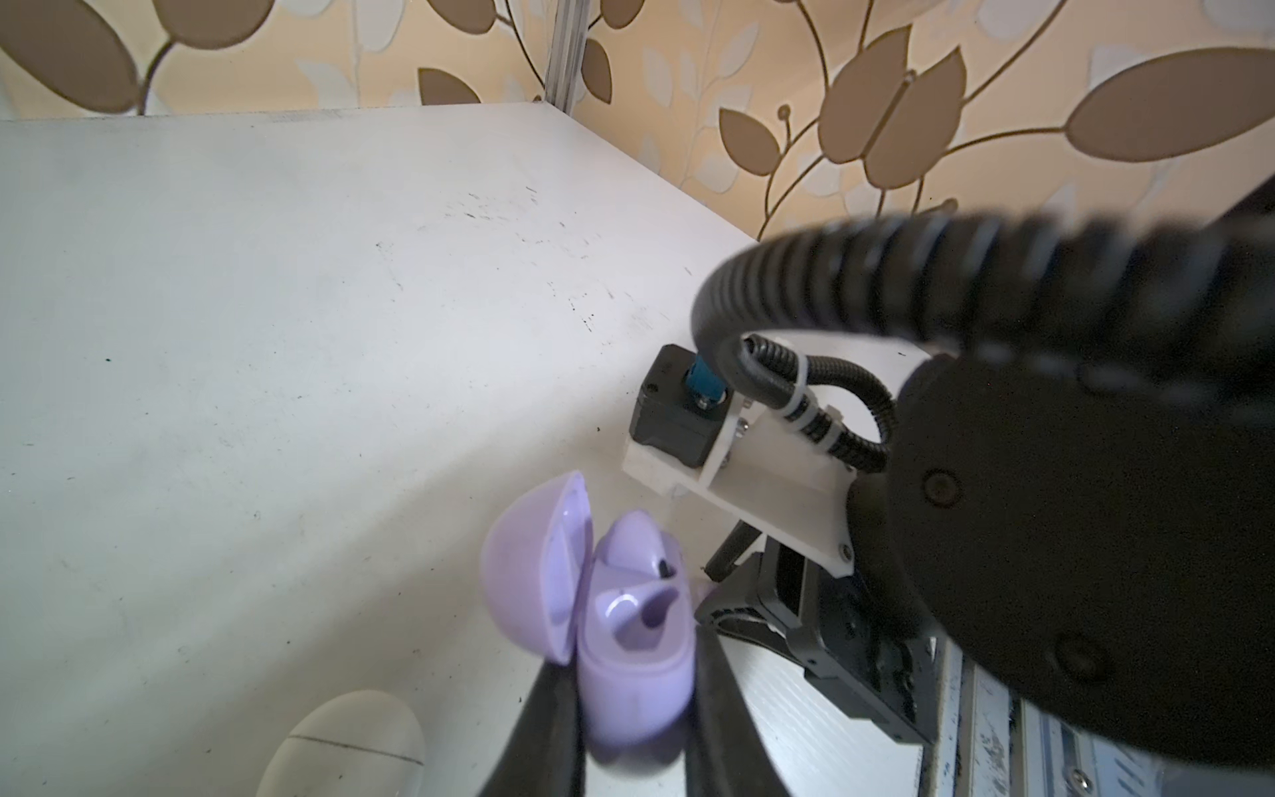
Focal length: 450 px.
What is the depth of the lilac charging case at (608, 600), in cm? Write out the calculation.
Actual size ≈ 3.3 cm
Endpoints: (541, 655), (678, 544)
Size in pixels = √((678 - 541)² + (655 - 544)²) = 176 px
Depth = focal length × actual size / size in pixels = 450 × 3.3 / 176 = 8.4 cm
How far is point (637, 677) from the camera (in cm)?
6.9
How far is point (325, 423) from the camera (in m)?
0.248
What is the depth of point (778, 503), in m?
0.161
